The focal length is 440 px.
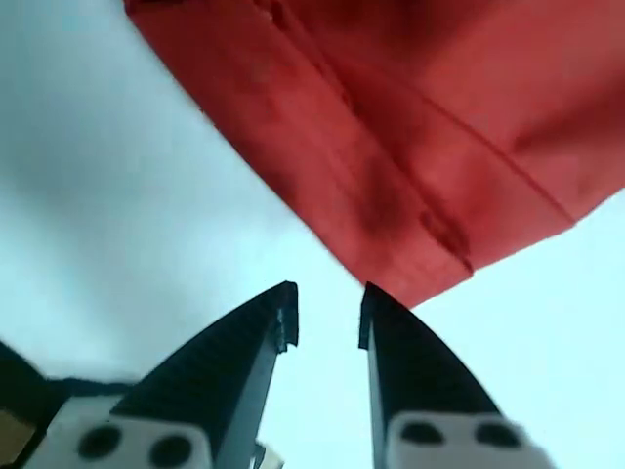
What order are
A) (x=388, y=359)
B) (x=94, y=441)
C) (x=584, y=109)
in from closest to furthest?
(x=94, y=441) → (x=388, y=359) → (x=584, y=109)

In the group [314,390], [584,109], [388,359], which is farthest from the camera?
[314,390]

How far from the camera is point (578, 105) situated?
124mm

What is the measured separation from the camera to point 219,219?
155 mm

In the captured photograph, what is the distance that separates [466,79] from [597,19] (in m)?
0.03

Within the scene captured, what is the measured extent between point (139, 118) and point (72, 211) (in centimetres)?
4.8

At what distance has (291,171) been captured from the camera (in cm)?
14.2

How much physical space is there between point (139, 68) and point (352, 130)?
6.5 centimetres

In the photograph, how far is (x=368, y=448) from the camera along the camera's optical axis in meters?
0.22

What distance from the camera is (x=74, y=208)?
0.520 ft

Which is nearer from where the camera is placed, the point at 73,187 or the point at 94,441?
the point at 94,441

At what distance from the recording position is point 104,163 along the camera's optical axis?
0.15 m

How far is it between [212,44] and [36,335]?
0.16 metres

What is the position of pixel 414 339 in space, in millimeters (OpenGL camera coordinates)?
(22, -25, -107)

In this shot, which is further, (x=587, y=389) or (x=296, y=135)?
(x=587, y=389)

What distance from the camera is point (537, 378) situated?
0.588ft

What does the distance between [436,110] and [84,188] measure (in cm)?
12.0

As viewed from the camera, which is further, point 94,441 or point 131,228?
point 131,228

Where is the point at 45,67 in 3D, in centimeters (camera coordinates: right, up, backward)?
(-8.4, 5.0, -13.2)

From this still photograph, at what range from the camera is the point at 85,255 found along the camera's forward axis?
0.17m

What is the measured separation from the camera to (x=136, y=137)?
5.56 inches

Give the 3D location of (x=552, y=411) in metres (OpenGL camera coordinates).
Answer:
(0.098, -0.075, -0.189)

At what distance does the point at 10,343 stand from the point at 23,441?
0.07 metres
